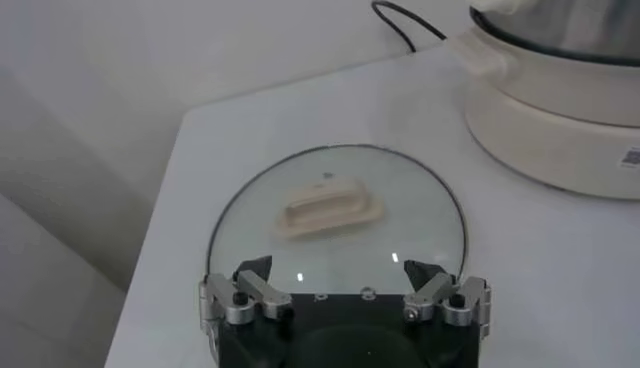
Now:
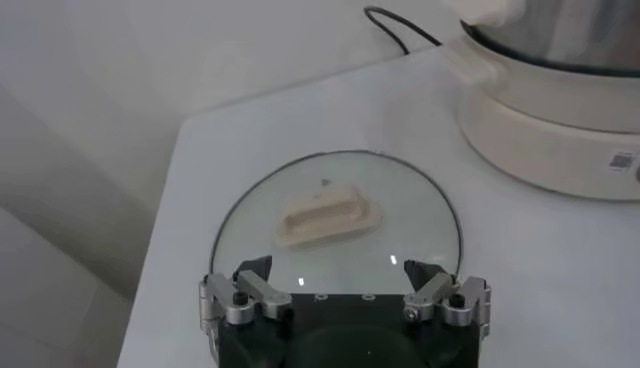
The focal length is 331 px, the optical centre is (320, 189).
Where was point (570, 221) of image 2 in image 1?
[579, 219]
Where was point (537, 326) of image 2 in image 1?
[544, 325]
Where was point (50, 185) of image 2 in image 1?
[50, 174]
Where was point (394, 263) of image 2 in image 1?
[395, 261]
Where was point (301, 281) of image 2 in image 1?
[300, 277]
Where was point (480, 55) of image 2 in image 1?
[490, 46]
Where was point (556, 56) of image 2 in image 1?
[570, 45]
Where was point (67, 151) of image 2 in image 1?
[68, 140]
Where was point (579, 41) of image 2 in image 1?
[595, 29]
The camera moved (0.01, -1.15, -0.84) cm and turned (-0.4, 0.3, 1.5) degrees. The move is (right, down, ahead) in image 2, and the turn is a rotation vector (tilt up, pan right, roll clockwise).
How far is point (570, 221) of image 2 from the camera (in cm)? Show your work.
In image 1: (579, 219)
Lens distortion: small
Without the rotation = (579, 219) rotated by (0.4, -0.3, -1.5) degrees = (577, 210)
Shift in y = 210 - 221 = -11 px
Pixels from centre = 210 - 189 = 21 px
Depth = (focal length * move down - pixels from centre * move ahead) / shift = (331 * (-1.15) - 21 * (-0.84)) / (-11) = (-380.65 - (-17.64)) / (-11) = -363.01 / (-11) = 33.0 cm
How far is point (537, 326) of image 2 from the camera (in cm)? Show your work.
In image 1: (544, 325)
Lens distortion: small
Without the rotation = (544, 325) rotated by (0.4, -0.3, -1.5) degrees = (544, 316)
Shift in y = 316 - 326 = -10 px
Pixels from centre = 316 - 189 = 127 px
Depth = (focal length * move down - pixels from centre * move ahead) / shift = (331 * (-1.15) - 127 * (-0.84)) / (-10) = (-380.65 - (-106.68)) / (-10) = -273.97 / (-10) = 27.4 cm
